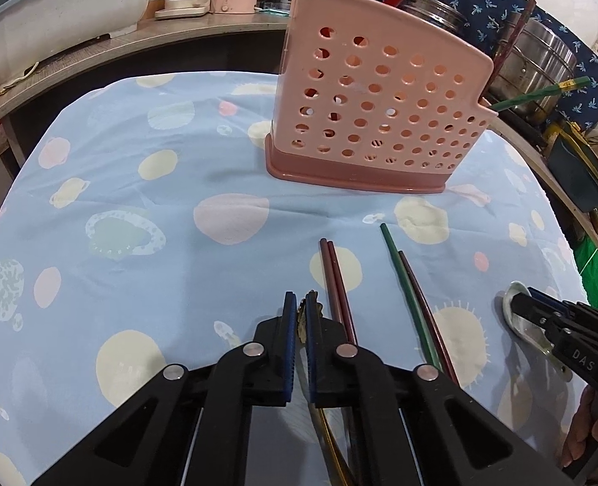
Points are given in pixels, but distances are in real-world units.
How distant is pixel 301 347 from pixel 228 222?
9.2 centimetres

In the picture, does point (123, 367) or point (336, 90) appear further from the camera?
point (336, 90)

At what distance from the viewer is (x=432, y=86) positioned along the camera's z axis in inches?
5.24

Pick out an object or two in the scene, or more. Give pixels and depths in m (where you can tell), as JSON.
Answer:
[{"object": "pink perforated utensil holder", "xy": [378, 104], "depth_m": 0.149}, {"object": "maroon chopstick", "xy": [424, 303], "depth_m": 0.157}, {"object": "pale basin", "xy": [59, 16]}]

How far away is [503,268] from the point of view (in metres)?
0.190

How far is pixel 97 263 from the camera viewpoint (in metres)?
0.131

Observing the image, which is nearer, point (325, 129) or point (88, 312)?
point (88, 312)

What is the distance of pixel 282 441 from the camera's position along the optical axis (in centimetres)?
10.2

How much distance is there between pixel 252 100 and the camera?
0.814ft

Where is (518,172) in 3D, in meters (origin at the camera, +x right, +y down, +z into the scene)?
(0.362, -0.111, 0.302)

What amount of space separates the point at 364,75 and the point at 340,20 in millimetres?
39

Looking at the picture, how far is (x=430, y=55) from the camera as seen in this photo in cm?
11.3

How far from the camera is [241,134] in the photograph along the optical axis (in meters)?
0.219

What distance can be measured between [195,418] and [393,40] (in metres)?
0.191

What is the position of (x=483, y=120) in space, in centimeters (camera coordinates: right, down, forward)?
(15.8, -10.2, 16.2)

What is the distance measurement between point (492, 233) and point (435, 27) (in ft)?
0.670

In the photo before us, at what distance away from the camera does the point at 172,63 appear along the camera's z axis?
1.287 feet

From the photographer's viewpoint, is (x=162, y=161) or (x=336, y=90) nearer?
(x=336, y=90)
